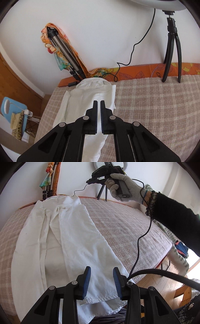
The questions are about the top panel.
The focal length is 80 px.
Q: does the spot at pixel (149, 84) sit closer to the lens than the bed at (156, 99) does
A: No
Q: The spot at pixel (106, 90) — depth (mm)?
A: 254 millimeters
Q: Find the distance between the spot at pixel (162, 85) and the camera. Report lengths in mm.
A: 182 millimeters
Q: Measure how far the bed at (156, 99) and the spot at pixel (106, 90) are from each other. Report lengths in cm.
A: 16.2 centimeters
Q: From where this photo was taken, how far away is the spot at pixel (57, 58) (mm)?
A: 283 millimeters
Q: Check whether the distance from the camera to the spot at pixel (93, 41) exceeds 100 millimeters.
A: Yes
